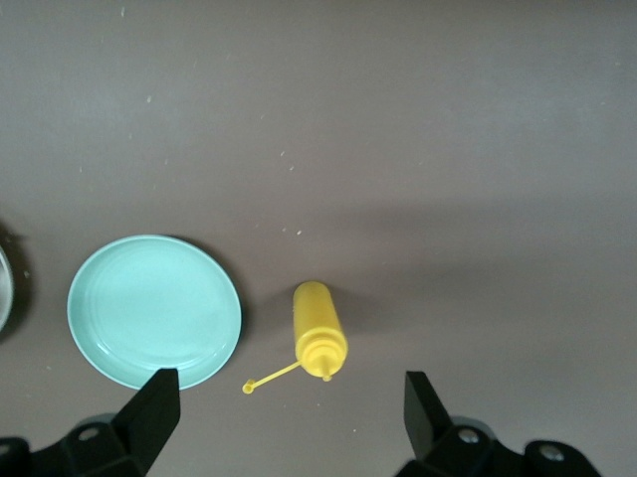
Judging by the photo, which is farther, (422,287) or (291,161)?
(422,287)

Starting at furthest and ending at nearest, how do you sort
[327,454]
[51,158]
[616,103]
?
[327,454] → [616,103] → [51,158]

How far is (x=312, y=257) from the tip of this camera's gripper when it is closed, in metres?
0.315

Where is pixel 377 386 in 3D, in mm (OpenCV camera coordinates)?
(77, 200, 524)

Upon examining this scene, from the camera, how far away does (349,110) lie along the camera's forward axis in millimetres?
441

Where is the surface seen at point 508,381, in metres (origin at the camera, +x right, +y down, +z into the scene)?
(0.263, 0.199, 0.538)

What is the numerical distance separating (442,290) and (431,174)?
0.151m

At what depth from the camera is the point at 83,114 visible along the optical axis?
421 mm

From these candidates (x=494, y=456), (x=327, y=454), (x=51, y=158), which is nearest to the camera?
(x=494, y=456)

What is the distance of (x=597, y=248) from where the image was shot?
50.2 cm

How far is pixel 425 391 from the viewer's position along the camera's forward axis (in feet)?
0.423

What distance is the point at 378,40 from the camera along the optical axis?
42.6 centimetres

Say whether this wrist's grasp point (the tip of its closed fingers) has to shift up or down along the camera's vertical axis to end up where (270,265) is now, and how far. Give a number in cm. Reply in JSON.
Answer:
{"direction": "up", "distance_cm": 2.8}

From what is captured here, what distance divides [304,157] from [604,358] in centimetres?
50.6

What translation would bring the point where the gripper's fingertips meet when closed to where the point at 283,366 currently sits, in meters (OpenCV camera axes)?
(-0.039, 0.107, 0.344)

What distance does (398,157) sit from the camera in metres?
0.457

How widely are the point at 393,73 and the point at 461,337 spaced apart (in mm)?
348

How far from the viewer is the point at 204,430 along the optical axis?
0.521 metres

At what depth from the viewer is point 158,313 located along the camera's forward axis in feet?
1.550

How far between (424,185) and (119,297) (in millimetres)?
393

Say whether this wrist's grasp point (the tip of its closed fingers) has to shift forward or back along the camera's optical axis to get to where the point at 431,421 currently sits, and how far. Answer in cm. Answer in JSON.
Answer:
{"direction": "back", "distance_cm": 5.0}

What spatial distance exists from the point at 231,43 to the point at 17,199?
11.85 inches

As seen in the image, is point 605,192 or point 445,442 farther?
point 605,192

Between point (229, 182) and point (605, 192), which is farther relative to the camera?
point (605, 192)

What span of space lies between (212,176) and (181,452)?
15.02 inches

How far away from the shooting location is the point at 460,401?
539 mm

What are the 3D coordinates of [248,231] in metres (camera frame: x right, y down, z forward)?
(-0.087, -0.011, 0.464)
